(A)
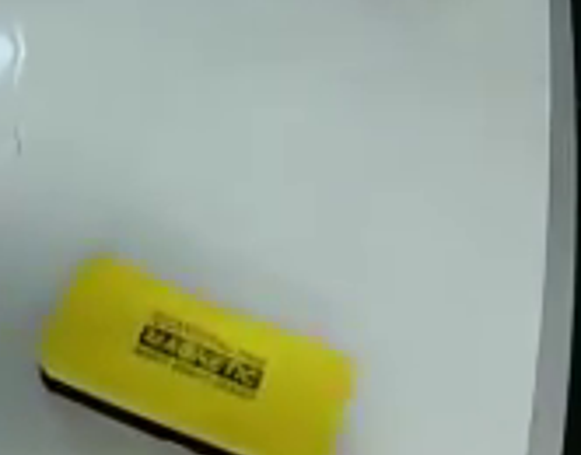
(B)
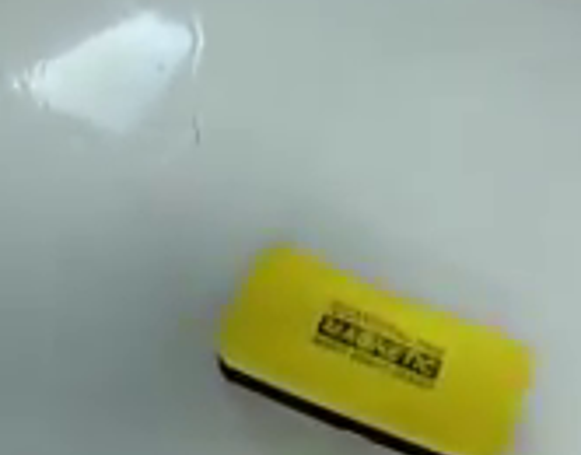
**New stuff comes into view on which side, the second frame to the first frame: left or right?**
right

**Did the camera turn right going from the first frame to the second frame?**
no

